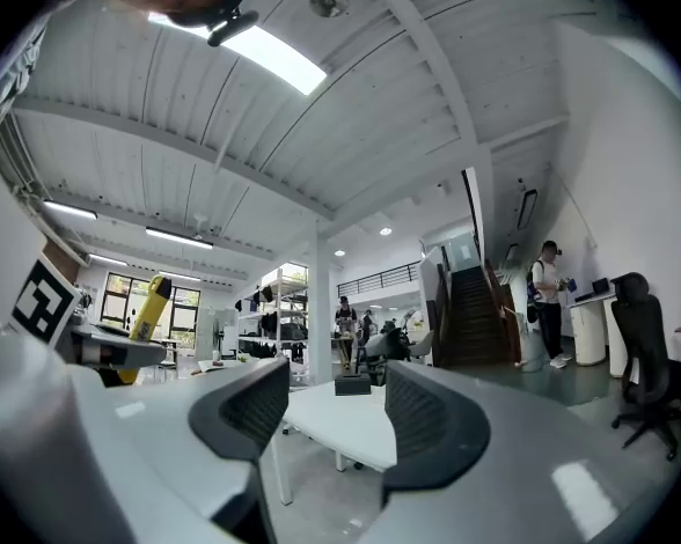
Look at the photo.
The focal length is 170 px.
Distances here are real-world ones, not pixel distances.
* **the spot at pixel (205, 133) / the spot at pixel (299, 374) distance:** 2.99 m
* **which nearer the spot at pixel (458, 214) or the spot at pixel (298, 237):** the spot at pixel (298, 237)
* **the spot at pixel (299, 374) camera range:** 2.11 m
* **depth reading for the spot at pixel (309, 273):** 2.62 m
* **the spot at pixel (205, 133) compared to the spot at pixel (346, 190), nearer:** the spot at pixel (205, 133)
